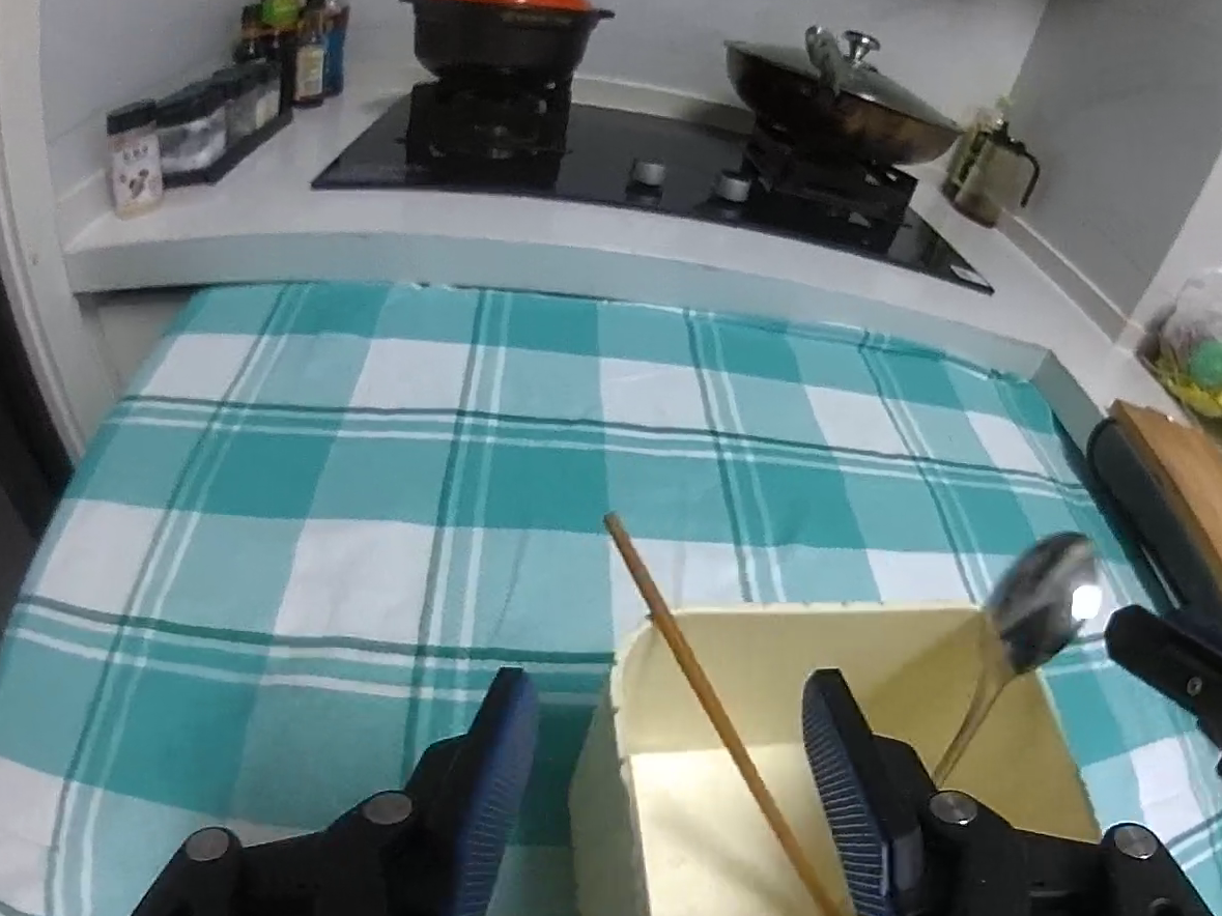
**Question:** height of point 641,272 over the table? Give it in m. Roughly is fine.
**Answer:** 0.03

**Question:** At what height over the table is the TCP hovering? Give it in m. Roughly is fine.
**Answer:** 0.16

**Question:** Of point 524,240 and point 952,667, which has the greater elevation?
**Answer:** point 952,667

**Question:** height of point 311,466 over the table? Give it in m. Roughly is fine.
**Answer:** 0.00

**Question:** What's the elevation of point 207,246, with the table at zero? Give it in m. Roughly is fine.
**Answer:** 0.04

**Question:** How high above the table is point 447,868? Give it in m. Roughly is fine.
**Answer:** 0.19

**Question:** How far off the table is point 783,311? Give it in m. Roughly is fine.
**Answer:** 0.02

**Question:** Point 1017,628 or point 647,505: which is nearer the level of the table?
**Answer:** point 647,505

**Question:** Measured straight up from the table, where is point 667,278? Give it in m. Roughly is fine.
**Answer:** 0.03

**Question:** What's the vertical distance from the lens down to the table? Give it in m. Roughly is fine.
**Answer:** 0.28

